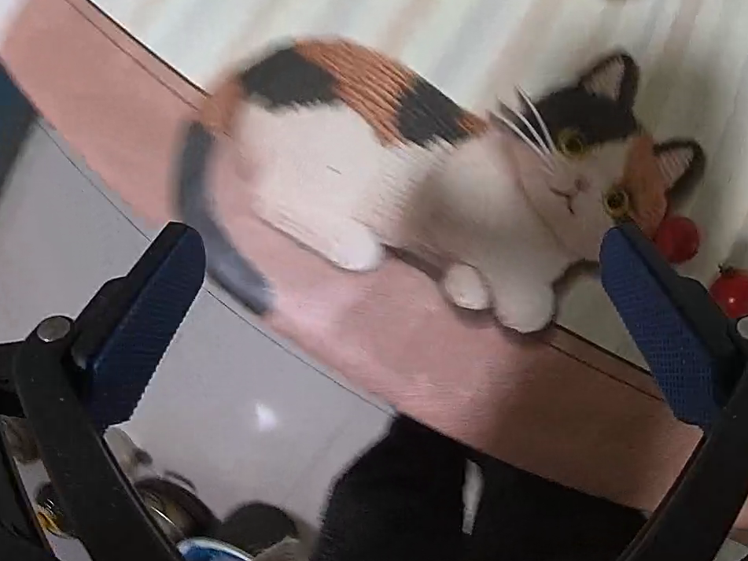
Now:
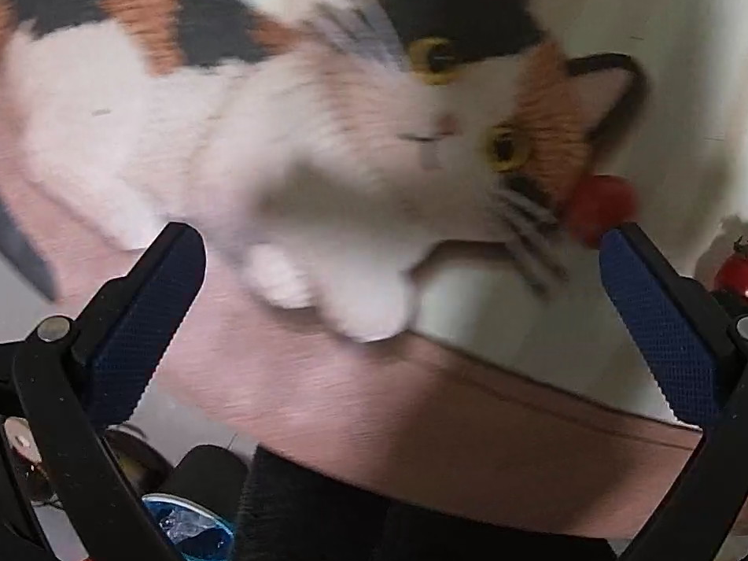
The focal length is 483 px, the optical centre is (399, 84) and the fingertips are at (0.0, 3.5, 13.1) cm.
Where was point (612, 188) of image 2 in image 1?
[682, 226]
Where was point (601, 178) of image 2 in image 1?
[675, 219]
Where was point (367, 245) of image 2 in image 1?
[527, 264]
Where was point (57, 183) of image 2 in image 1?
[286, 220]
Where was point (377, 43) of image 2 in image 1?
[537, 132]
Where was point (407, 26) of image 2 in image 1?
[555, 122]
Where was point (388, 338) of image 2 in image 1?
[538, 330]
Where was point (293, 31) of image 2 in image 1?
[483, 121]
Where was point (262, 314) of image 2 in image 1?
[450, 314]
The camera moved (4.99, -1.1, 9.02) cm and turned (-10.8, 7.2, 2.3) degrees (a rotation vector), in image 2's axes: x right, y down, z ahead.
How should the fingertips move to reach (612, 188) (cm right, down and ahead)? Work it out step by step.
In image 1: (682, 226)
Lens distortion: too large to triangulate
Estimated depth ≈ 15.1 cm
Right of the camera ≈ 7.2 cm
Down from the camera ≈ 3.5 cm
From the fingertips = (right, down, depth) - fingertips = (7.2, 3.5, 15.1) - (0.0, 3.5, 13.1) = (7.2, 0.0, 2.0) cm
Would closing now pinch that exact spot? no
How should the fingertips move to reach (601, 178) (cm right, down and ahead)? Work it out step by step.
In image 1: (675, 219)
Lens distortion: too large to triangulate
Estimated depth ≈ 15.4 cm
Right of the camera ≈ 6.9 cm
Down from the camera ≈ 3.2 cm
From the fingertips = (right, down, depth) - fingertips = (6.9, 3.2, 15.4) - (0.0, 3.5, 13.1) = (6.9, -0.3, 2.3) cm
Would closing now pinch that exact spot? no
